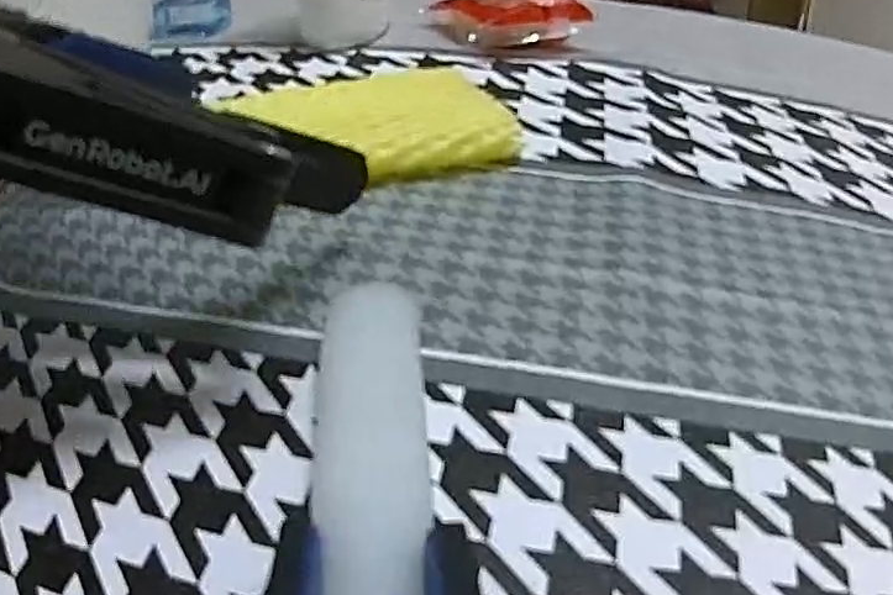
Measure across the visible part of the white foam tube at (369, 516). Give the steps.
Real size ≈ 2.0 cm
Edge pixels: (314, 517), (431, 516)
Size in the image = √((431 − 314)² + (517 − 516)²) = 117 px
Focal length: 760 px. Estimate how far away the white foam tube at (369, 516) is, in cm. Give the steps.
Depth = focal length × real size / size in the image = 760 × 2.0 / 117 = 13.0 cm
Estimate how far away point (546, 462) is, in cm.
15.1
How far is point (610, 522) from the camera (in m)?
0.138
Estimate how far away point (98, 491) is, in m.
0.149
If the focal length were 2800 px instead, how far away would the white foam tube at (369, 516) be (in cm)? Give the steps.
Depth = focal length × real size / size in the image = 2800 × 2.0 / 117 = 47.9 cm
